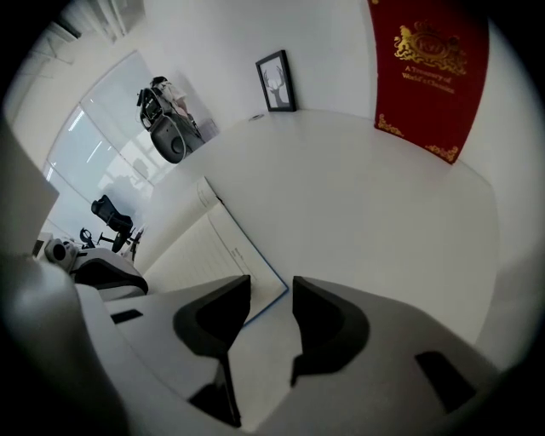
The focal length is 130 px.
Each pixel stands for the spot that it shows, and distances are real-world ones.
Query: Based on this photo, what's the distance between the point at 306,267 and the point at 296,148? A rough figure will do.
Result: 205 millimetres
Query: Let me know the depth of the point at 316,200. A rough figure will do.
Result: 147 millimetres
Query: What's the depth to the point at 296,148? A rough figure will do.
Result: 220 millimetres
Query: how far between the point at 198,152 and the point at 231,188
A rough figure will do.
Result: 367 millimetres
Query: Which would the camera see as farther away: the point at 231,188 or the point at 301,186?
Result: the point at 231,188
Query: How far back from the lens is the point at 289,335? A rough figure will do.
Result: 83 millimetres
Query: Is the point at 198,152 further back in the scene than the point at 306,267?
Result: yes
